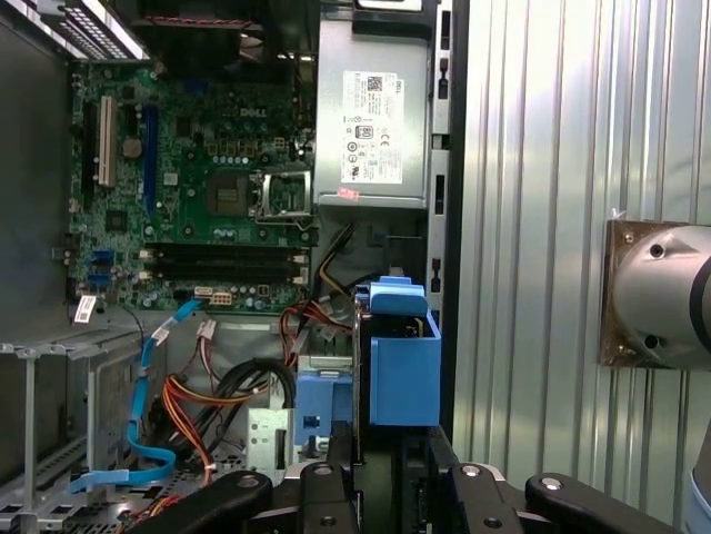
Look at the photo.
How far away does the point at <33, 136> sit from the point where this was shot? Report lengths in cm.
38.5cm.

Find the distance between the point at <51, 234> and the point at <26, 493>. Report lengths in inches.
8.9in.

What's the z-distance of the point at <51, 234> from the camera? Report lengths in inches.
16.2in.

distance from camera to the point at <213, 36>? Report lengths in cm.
30.8cm.

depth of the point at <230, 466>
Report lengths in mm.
427mm.

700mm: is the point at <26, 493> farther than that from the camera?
No.

